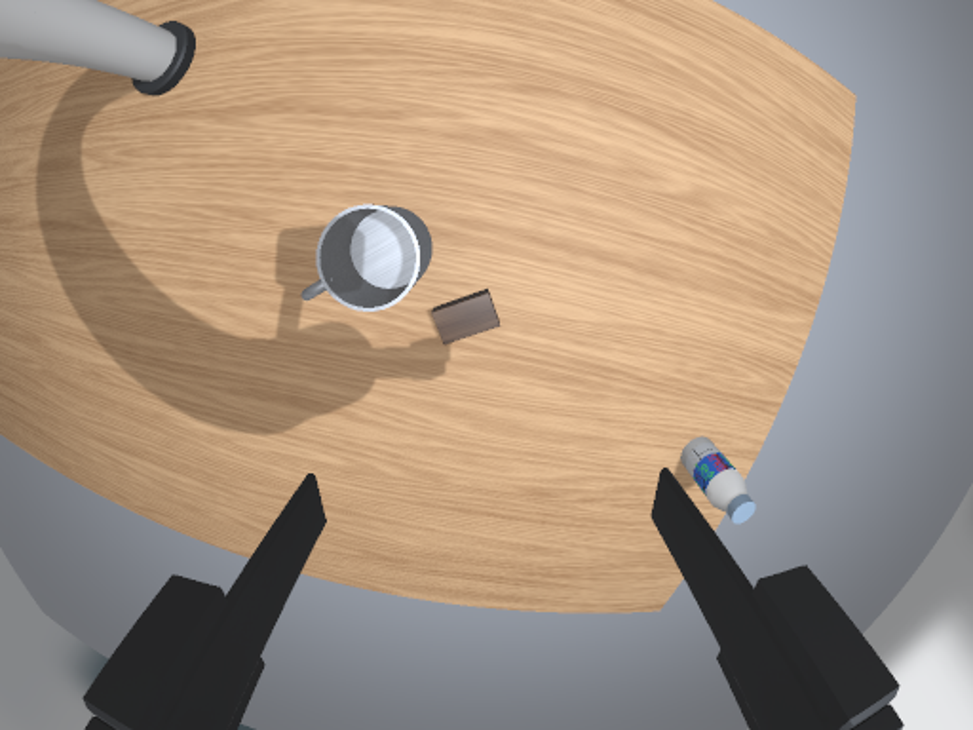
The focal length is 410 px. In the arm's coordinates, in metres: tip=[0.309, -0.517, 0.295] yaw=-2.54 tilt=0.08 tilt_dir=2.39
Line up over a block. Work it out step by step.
Block: pixel (466, 316)
Spot straight below the gripper: (480, 299)
Error right in the image ≈ -0.012 m
Error up in the image ≈ -0.015 m
Image right, in the arm's axes = (cos(yaw), sin(yaw)) = (cos(-2.54), sin(-2.54)) = (-0.824, -0.566)
Image up, in the arm's axes = (-sin(yaw), cos(yaw)) = (0.566, -0.824)
Move = error right * image right + error up * image up = -0.012 * (-0.824, -0.566) + (-0.015) * (0.566, -0.824) = (0.001, 0.019) m
New position = tip + move = (0.309, -0.517) + (0.001, 0.019) = (0.310, -0.498) m
Length of the move = sqrt(0.001^2 + 0.019^2) = 0.019 m
Lined up before moving (within 0.02 m)? 0.019 < 0.02, so yes
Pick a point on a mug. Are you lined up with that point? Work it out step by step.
Mug: pixel (371, 257)
Spot straight below the gripper: (480, 299)
Error right in the image ≈ -0.101 m
Error up in the image ≈ 0.040 m
Image right, in the arm's axes = (cos(yaw), sin(yaw)) = (cos(-2.54), sin(-2.54)) = (-0.824, -0.566)
Image up, in the arm's axes = (-sin(yaw), cos(yaw)) = (0.566, -0.824)
Move = error right * image right + error up * image up = -0.101 * (-0.824, -0.566) + 0.040 * (0.566, -0.824) = (0.106, 0.024) m
New position = tip + move = (0.309, -0.517) + (0.106, 0.024) = (0.415, -0.493) m
Length of the move = sqrt(0.106^2 + 0.024^2) = 0.109 m
Lined up (within 0.02 m)? 0.109 >= 0.02, so no
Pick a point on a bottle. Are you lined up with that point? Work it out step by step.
Bottle: pixel (717, 480)
Spot straight below the gripper: (480, 299)
Error right in the image ≈ 0.249 m
Error up in the image ≈ -0.177 m
Image right, in the arm's axes = (cos(yaw), sin(yaw)) = (cos(-2.54), sin(-2.54)) = (-0.824, -0.566)
Image up, in the arm's axes = (-sin(yaw), cos(yaw)) = (0.566, -0.824)
Move = error right * image right + error up * image up = 0.249 * (-0.824, -0.566) + (-0.177) * (0.566, -0.824) = (-0.305, 0.005) m
New position = tip + move = (0.309, -0.517) + (-0.305, 0.005) = (0.004, -0.512) m
Length of the move = sqrt((-0.305)^2 + 0.005^2) = 0.305 m
Lined up (within 0.02 m)? 0.305 >= 0.02, so no
